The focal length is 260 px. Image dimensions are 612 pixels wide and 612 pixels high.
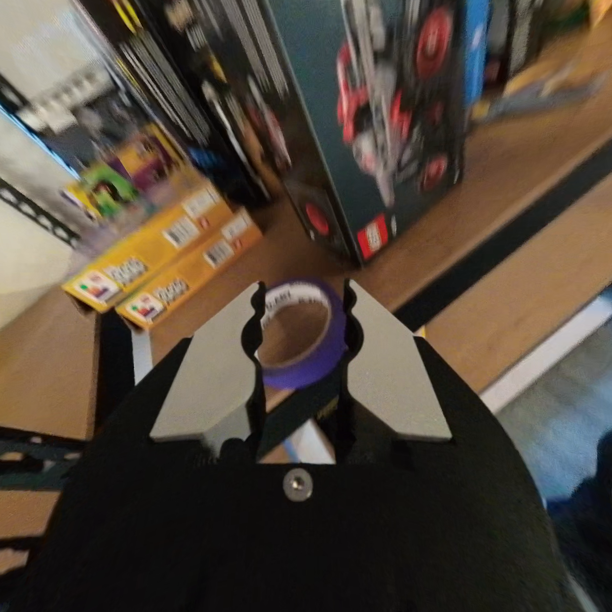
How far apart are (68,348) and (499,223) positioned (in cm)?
55.7

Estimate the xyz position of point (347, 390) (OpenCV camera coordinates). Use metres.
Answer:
(0.012, 0.024, 0.073)

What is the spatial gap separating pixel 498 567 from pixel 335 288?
0.675 ft

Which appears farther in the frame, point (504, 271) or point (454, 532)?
point (504, 271)

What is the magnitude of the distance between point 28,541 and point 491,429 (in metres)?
0.28

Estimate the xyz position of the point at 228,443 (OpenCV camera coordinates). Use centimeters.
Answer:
(-1.8, 3.3, 6.1)

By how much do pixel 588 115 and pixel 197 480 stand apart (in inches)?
15.91

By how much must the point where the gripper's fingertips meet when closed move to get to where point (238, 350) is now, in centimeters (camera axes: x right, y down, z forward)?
(-2.2, 2.9, -6.5)

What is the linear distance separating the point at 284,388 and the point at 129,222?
268 millimetres

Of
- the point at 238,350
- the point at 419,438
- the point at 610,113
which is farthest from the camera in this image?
the point at 610,113

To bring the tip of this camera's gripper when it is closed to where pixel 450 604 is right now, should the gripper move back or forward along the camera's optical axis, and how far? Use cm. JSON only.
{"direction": "back", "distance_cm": 11.5}

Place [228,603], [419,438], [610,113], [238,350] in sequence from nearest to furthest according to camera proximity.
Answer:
[228,603], [419,438], [238,350], [610,113]

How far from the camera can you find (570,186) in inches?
9.03

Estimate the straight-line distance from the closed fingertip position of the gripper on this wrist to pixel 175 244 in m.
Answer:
0.21

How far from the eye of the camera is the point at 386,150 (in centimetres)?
18.3

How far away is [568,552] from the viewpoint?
0.59 meters

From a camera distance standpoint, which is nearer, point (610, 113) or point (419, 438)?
point (419, 438)

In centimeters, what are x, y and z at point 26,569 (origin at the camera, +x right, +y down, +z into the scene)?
(-16.7, 15.7, 15.3)

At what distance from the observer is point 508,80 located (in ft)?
1.05

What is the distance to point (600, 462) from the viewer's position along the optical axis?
0.74 m

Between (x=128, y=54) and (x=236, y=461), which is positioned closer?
(x=236, y=461)

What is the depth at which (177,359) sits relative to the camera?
0.08 m

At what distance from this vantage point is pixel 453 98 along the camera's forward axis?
0.644ft

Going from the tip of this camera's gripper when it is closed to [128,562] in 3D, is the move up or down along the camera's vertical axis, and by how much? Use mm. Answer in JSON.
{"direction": "down", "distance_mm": 55}

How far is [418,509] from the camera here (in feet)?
0.15

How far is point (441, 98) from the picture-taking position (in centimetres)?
18.9

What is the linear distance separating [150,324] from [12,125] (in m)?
0.47
